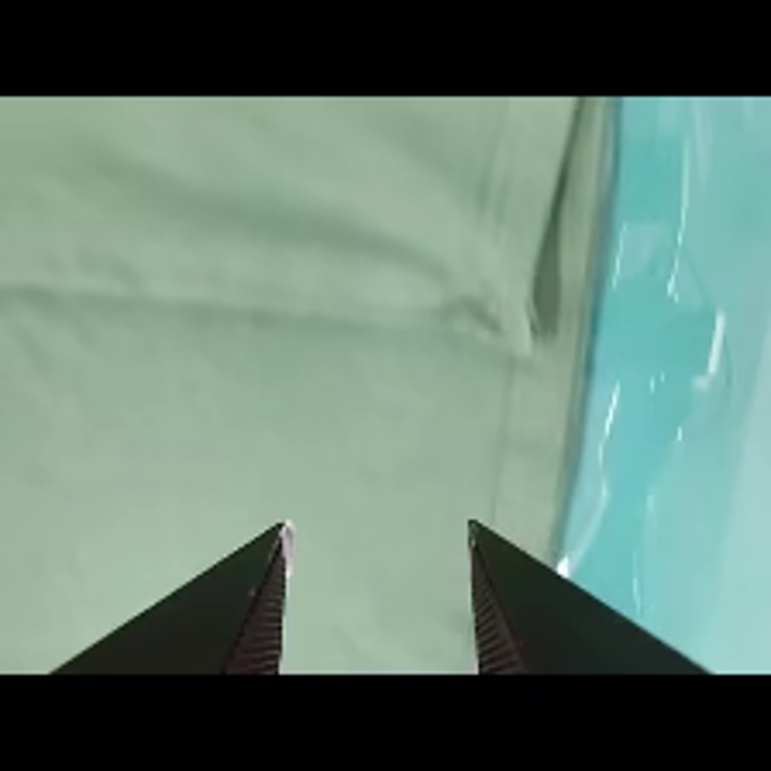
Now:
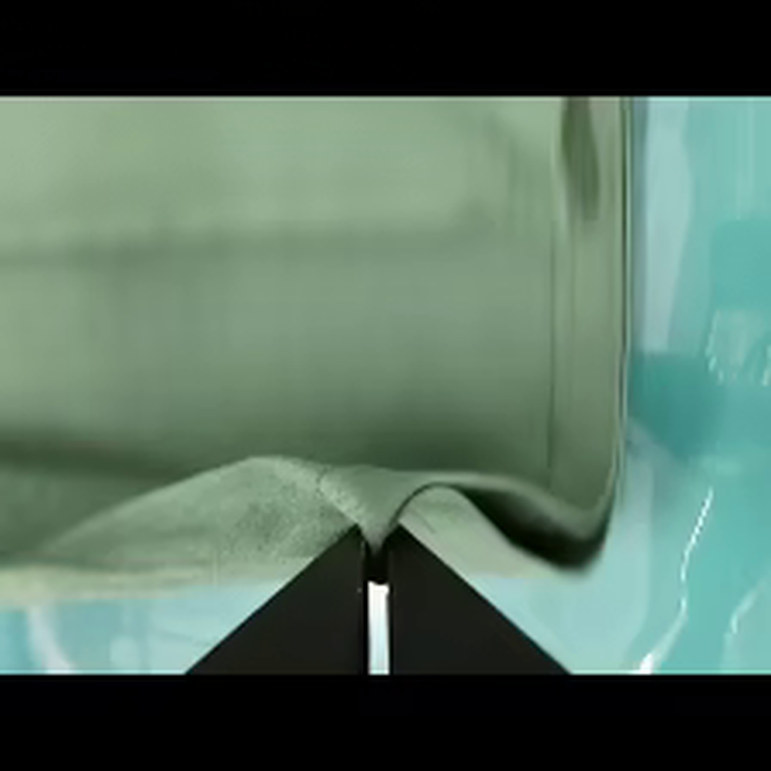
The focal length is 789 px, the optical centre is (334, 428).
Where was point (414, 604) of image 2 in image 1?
on the gripper
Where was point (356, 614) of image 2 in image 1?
on the gripper
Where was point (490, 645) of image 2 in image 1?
on the gripper
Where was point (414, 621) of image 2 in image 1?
on the gripper
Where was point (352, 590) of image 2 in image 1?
on the gripper
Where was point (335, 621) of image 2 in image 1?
on the gripper
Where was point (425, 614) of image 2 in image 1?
on the gripper
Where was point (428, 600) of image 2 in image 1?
on the gripper
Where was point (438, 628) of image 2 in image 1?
on the gripper
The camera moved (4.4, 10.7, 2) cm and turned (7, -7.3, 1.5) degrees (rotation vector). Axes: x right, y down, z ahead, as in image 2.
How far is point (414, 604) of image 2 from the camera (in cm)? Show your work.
In image 1: it moves with the camera, so can't triangulate
Depth ≈ 13.0 cm
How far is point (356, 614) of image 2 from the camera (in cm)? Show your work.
In image 1: it moves with the camera, so can't triangulate
Depth ≈ 12.3 cm
